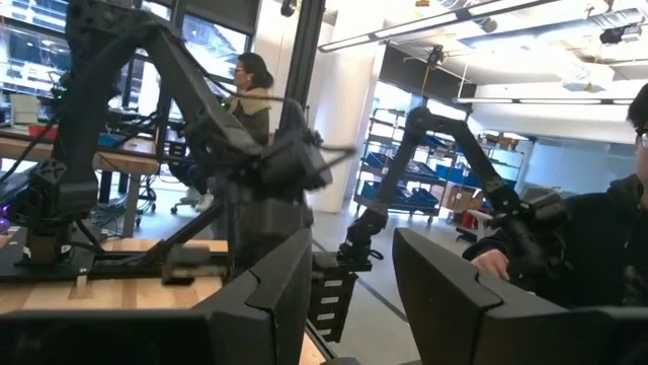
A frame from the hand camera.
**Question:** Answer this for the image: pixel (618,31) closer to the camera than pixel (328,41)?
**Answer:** yes

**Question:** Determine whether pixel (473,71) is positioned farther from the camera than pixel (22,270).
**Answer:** yes

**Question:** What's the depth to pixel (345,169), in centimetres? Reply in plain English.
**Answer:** 466cm from the camera.

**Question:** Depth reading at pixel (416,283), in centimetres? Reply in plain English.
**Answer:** 9cm.

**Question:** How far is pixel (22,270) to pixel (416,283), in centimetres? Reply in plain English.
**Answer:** Around 62cm, point to point.

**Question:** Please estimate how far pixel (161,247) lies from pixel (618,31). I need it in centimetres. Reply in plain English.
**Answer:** It's about 429cm.

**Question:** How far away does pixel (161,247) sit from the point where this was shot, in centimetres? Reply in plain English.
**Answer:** That's 58cm.

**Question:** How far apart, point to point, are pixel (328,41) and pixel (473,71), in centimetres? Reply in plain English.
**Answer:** About 234cm, straight-line.

